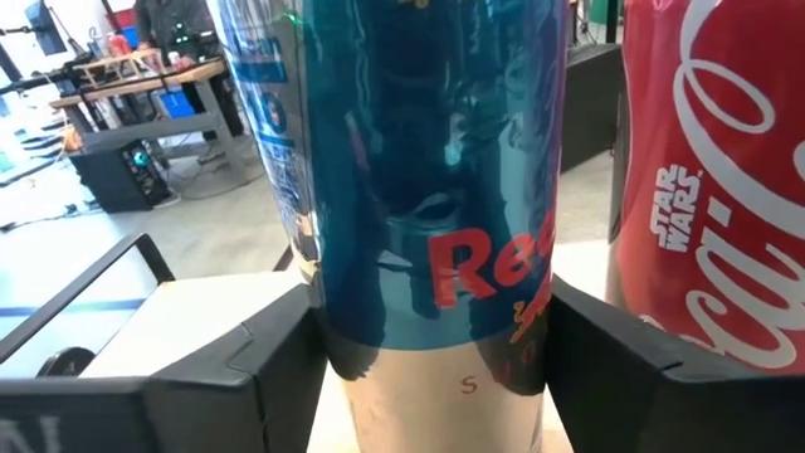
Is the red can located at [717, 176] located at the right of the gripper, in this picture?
yes
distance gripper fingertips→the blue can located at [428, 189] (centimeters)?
5.4 cm
